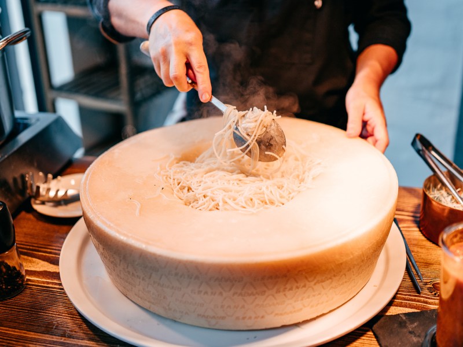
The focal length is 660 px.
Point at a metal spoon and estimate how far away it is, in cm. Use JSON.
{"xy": [263, 140], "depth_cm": 91.6}
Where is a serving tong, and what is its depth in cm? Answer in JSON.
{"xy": [49, 190], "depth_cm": 99.3}
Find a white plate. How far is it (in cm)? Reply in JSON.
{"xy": [62, 208], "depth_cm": 98.6}
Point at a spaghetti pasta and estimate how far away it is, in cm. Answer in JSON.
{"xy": [239, 170], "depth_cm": 94.2}
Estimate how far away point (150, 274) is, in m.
0.755
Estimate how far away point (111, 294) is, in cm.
82.6
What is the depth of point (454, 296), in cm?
69.5
